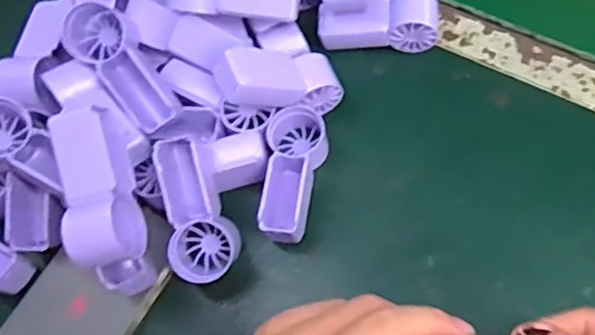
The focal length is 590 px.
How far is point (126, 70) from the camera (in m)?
0.393
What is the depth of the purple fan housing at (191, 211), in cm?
39.4
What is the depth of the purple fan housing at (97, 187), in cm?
35.7
